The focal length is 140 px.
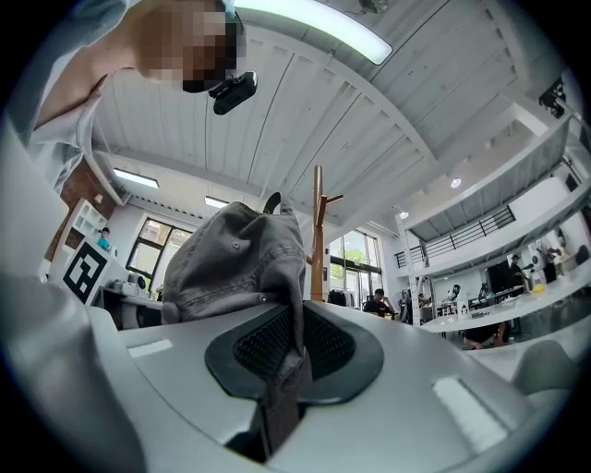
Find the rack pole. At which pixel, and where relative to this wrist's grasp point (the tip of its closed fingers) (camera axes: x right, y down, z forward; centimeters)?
(318, 231), offset (7.1, -6.2, 29.7)

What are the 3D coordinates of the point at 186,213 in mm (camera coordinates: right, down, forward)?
(-3092, -583, 3302)

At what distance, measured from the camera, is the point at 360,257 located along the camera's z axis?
5941 millimetres

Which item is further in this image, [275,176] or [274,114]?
[275,176]

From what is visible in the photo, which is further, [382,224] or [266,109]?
[382,224]

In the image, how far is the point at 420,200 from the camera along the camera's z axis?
3.941 m

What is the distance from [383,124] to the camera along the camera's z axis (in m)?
1.163

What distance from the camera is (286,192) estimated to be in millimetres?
2331

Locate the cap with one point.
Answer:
(241, 259)

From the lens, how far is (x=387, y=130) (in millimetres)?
1217

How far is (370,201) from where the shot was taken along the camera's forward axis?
215.2 cm

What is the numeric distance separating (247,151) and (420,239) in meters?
2.437

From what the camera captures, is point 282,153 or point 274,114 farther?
point 282,153

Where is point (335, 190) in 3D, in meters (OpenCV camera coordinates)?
(0.648, -0.722, 2.193)

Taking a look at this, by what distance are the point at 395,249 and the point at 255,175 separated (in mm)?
7891

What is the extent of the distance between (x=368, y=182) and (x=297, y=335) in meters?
2.342

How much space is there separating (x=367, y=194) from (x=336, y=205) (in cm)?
58.2

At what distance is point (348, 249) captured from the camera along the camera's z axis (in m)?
5.740

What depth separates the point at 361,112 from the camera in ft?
3.645
